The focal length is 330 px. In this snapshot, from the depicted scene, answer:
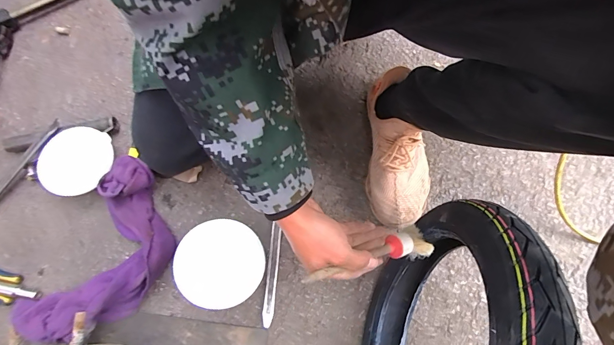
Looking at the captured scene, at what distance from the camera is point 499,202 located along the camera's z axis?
62.4 cm

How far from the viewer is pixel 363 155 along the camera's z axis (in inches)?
25.54

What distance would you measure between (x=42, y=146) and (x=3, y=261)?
208 millimetres

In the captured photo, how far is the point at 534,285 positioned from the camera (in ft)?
0.879

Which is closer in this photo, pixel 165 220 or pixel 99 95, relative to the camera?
pixel 165 220

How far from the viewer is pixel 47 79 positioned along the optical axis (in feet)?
2.239

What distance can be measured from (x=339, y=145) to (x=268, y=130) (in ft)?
1.084

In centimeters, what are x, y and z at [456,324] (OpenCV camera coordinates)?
(26.6, 26.8, 56.8)

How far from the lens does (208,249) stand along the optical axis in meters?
0.494

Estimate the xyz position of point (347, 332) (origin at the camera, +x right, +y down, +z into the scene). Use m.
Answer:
(0.072, 0.279, 0.568)

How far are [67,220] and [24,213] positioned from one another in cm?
7.7

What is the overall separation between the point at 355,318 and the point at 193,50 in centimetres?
49.1

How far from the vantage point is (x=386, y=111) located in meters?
0.561

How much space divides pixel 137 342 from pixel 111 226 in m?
0.209

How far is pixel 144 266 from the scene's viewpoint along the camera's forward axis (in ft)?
1.851

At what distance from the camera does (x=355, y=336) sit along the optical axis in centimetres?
56.7

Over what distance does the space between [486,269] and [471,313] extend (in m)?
0.319

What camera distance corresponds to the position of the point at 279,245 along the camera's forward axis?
601mm

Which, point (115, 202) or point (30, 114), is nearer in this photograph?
point (115, 202)

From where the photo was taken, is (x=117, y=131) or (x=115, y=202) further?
(x=117, y=131)

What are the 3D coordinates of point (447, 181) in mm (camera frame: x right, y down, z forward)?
(275, 17, 637)
